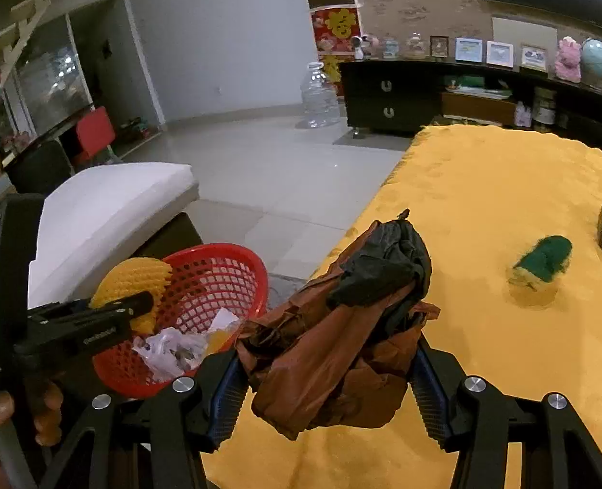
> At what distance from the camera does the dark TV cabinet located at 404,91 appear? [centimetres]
Approximately 120.8 centimetres.
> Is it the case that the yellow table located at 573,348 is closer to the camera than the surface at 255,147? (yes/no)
yes
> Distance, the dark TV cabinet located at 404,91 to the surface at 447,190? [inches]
44.3 inches
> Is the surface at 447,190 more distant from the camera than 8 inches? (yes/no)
yes
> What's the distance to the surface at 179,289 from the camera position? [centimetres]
Maybe 36.4 centimetres.
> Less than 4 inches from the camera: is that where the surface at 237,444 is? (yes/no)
no
